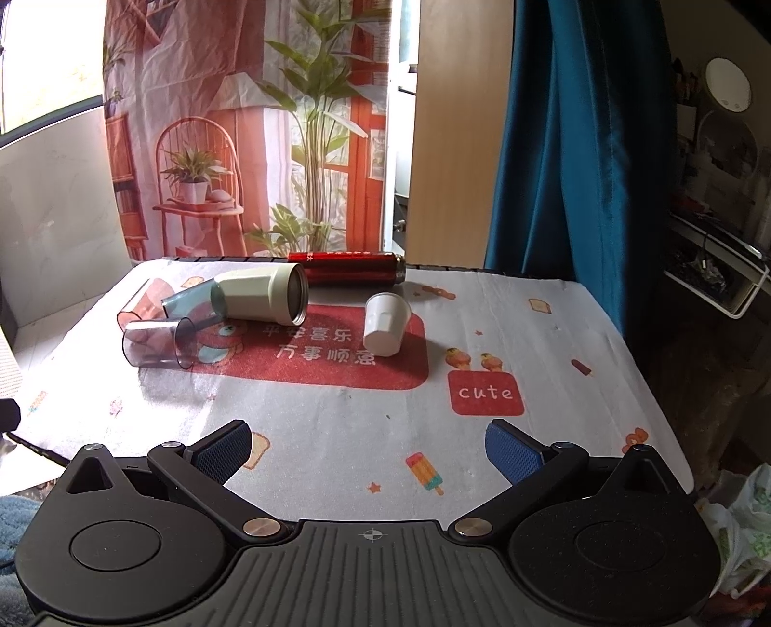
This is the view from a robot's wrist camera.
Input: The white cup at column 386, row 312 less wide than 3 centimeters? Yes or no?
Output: no
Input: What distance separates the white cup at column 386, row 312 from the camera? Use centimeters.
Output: around 46.3 centimeters
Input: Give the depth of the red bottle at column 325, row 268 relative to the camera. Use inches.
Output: around 22.8 inches
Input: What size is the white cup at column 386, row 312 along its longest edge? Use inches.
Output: around 3.4 inches
